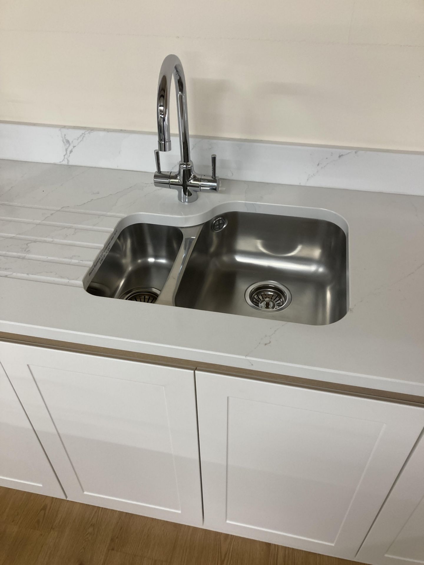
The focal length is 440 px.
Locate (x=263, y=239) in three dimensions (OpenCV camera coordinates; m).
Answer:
(0.14, -0.12, 1.24)

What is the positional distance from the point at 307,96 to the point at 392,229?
39 cm

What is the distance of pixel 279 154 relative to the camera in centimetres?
117

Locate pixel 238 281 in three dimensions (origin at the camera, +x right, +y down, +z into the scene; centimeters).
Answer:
(8, 0, 122)

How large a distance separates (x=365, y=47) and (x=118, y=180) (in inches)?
28.1

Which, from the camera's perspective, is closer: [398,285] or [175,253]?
[398,285]

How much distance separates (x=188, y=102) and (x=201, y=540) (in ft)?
4.29

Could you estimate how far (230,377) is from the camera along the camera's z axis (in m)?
0.85

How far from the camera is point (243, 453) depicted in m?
1.00

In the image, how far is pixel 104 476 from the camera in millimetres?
1224

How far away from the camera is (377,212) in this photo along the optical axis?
1.12 meters

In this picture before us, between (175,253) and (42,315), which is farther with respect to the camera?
(175,253)

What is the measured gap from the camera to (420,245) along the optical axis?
101 centimetres

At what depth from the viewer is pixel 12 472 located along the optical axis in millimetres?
1335

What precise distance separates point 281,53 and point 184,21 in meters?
0.24

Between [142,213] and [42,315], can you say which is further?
[142,213]

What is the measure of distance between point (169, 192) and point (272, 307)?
42cm

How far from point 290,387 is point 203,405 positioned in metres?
0.20

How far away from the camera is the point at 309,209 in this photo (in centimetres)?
115

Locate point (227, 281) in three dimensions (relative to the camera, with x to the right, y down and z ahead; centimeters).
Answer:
(4, 0, 123)

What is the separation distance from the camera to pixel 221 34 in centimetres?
105

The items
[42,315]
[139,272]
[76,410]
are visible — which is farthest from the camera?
[139,272]

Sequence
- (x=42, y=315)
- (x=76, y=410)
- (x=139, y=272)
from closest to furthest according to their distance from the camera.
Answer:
(x=42, y=315), (x=76, y=410), (x=139, y=272)
